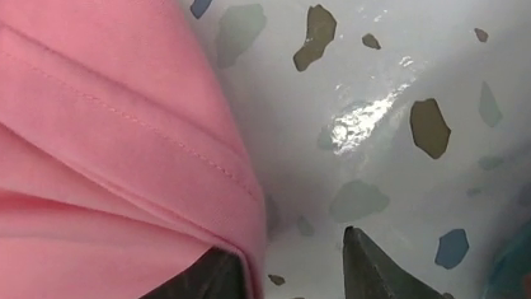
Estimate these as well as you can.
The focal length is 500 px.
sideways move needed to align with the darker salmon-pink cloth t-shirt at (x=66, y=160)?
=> 6.5 centimeters to the left
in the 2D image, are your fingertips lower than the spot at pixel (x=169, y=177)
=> yes
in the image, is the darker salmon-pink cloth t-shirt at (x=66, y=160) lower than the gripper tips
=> no
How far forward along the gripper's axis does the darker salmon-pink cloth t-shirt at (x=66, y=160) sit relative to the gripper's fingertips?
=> 1.3 centimeters
